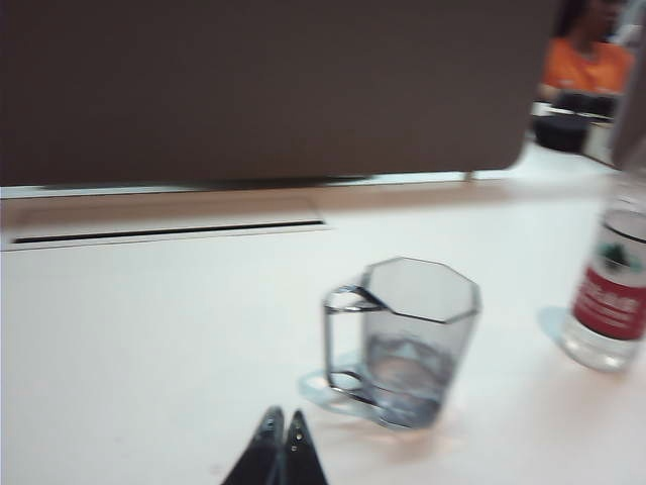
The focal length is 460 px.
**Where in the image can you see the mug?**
(411, 340)

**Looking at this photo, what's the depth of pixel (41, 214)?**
~59.5cm

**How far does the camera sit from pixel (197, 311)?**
~43.9cm

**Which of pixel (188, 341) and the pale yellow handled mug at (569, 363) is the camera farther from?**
I'd need a view that shows the pale yellow handled mug, and this one doesn't.

